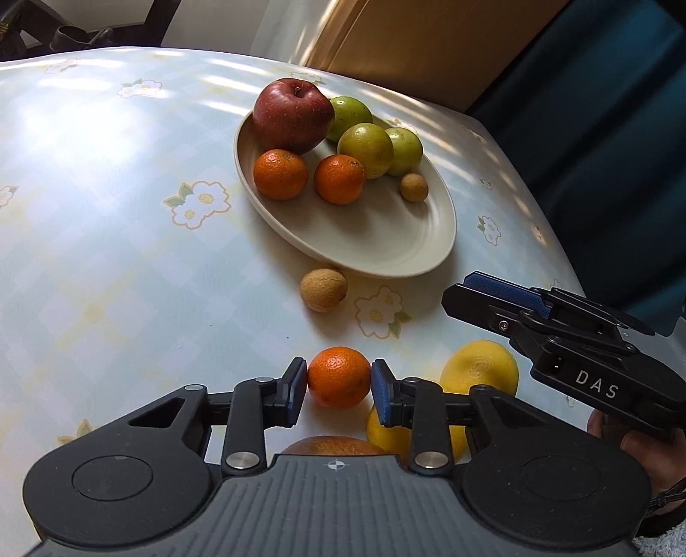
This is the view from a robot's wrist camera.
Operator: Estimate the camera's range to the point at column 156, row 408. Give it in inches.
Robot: 3.0 inches
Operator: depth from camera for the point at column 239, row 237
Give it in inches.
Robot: 7.9 inches
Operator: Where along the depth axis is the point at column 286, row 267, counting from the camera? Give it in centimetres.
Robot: 20.6 centimetres
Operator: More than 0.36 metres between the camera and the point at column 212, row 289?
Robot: no
